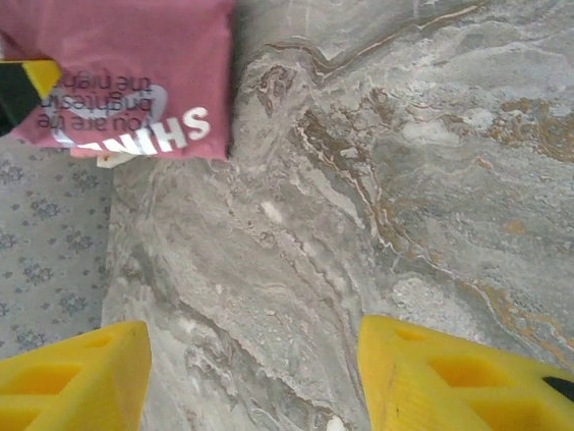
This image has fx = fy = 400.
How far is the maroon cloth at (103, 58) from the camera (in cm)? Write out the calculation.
Real size ≈ 21.7 cm
Opposite edges: (3, 53), (230, 65)
Size in pixels = √((230 − 3)² + (65 − 53)²) = 227 px
Distance = focal length × real size ÷ size in pixels = 400 × 21.7 ÷ 227 = 38.2 cm
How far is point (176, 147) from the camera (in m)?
0.421
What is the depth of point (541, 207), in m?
0.201
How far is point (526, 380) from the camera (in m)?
0.062
